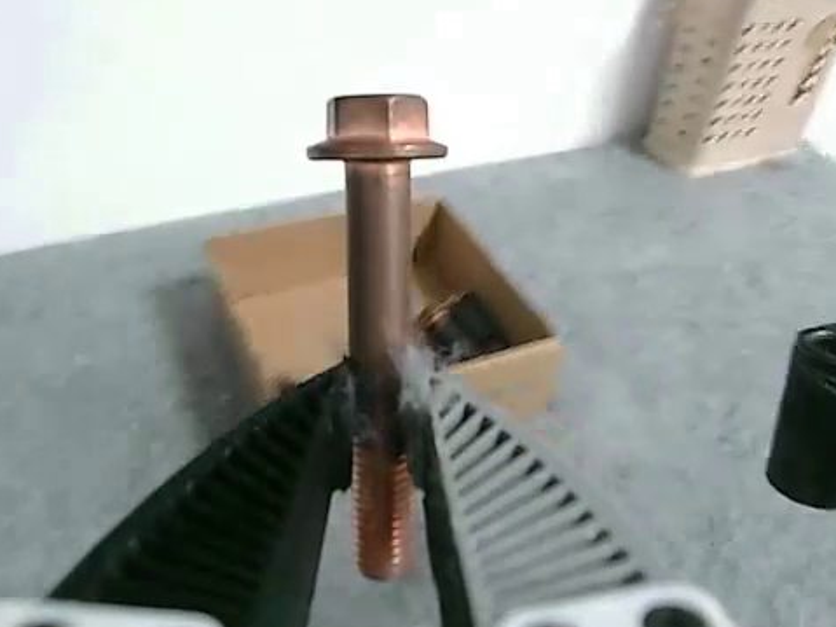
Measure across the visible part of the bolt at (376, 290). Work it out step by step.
Real size ~ 8.0 cm
Edges: (376, 95), (376, 578)
Apparent size = 578 - 95 = 483 px
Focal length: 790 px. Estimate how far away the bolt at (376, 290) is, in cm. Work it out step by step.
Depth = focal length * real size / apparent size = 790 * 8.0 / 483 = 13.1 cm
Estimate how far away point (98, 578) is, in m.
0.08
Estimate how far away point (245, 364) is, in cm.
41.2
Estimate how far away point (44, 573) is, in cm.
33.7
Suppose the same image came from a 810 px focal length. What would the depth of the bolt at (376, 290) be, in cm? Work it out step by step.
Depth = focal length * real size / apparent size = 810 * 8.0 / 483 = 13.4 cm
